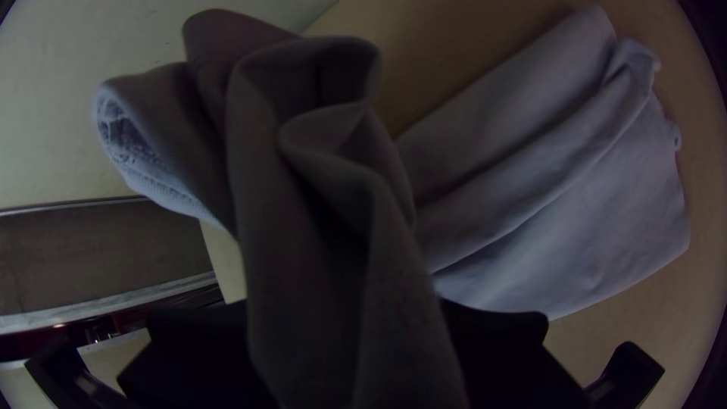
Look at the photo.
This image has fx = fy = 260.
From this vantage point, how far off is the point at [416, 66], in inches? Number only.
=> 8.3
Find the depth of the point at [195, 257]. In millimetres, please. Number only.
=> 585
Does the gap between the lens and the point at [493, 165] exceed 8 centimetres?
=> yes
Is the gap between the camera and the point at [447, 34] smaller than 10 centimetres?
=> no
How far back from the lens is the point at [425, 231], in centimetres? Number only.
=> 19.4
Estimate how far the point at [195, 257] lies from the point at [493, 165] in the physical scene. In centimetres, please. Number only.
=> 66.8
